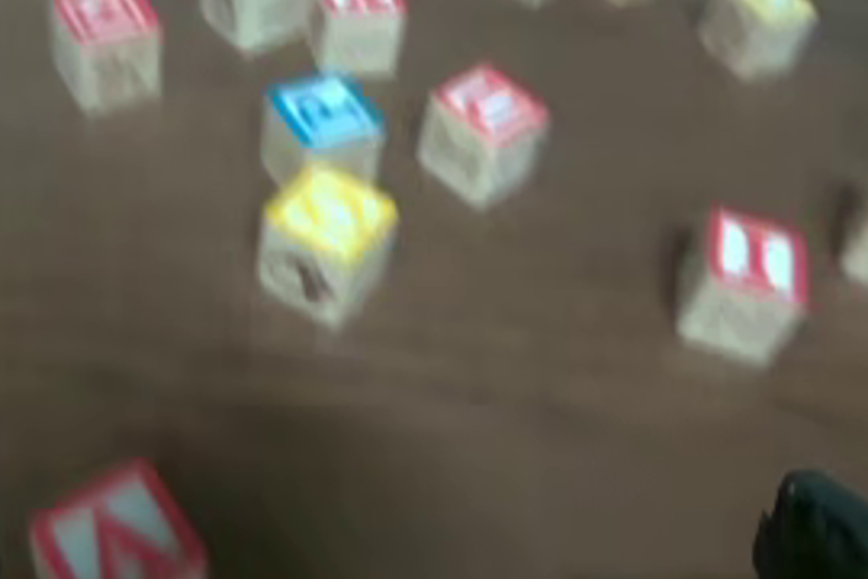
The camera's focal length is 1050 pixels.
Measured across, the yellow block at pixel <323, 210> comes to 3.2 centimeters.
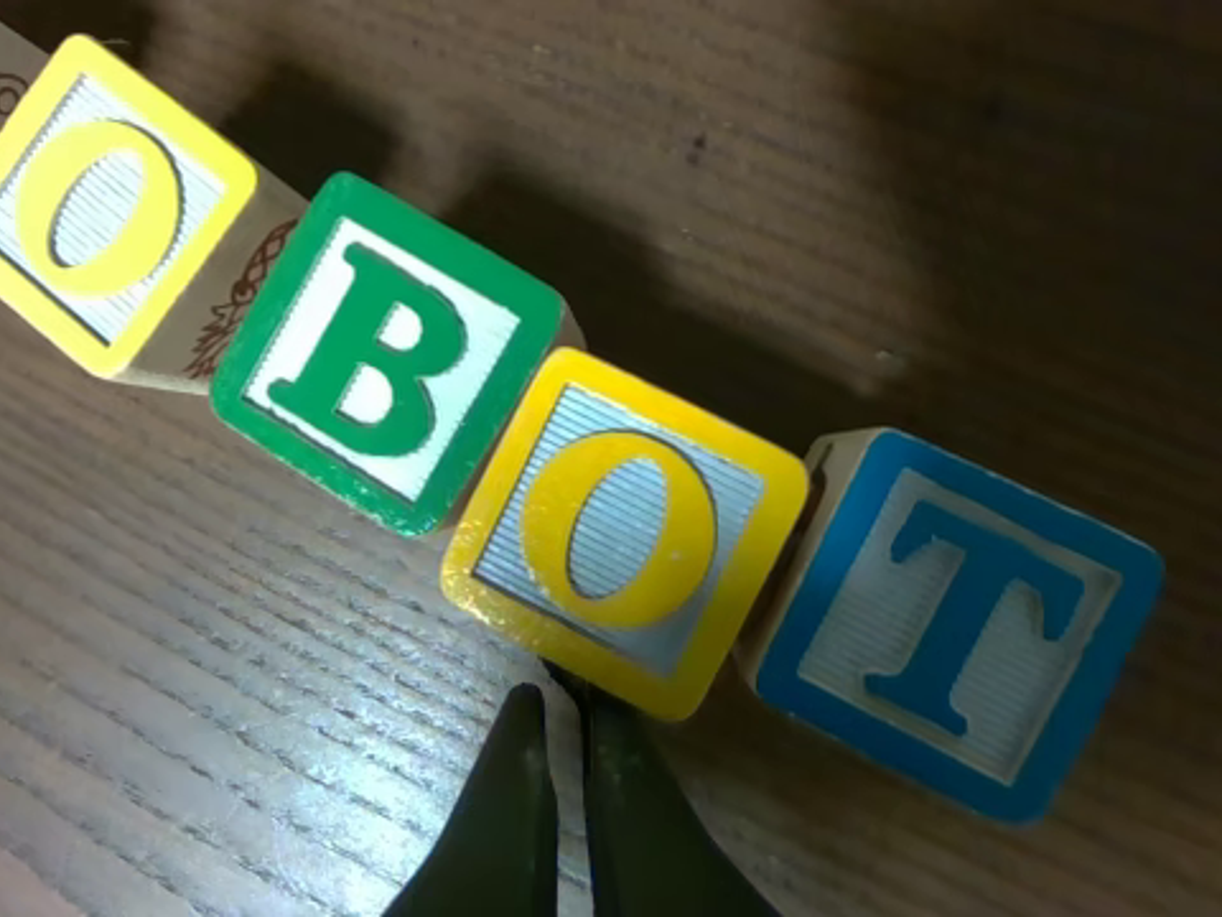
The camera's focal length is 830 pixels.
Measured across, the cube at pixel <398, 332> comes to 3.0 centimeters.
